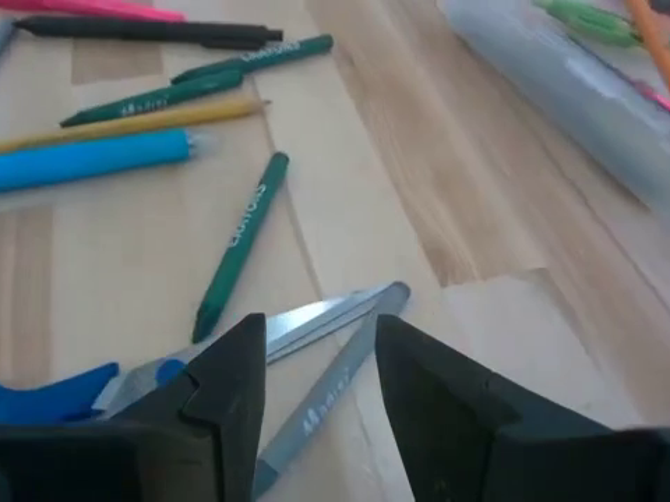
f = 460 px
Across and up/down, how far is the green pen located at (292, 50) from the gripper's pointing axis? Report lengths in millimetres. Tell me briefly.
Move 4 millimetres to the left and 72 millimetres up.

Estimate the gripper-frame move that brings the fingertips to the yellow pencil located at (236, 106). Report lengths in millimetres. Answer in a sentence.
It's 31 millimetres to the left, 46 millimetres up and 127 millimetres forward in the gripper's frame.

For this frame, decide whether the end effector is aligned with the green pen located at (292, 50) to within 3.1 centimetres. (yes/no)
No

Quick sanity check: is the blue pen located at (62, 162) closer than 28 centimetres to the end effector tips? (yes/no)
Yes

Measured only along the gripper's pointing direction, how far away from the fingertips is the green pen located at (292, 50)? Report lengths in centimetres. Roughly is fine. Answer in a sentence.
The gripper's remaining advance to be level with the green pen located at (292, 50) is 16 centimetres.

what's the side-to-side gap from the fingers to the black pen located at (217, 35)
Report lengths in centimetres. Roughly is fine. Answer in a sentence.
I need to move sideways to line up with the black pen located at (217, 35), and the move is 4 centimetres to the left.

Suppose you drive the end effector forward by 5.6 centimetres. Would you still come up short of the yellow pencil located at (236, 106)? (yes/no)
Yes

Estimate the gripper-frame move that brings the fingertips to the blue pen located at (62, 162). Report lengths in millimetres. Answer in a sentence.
You'd move 99 millimetres to the left, 26 millimetres up and 89 millimetres forward.

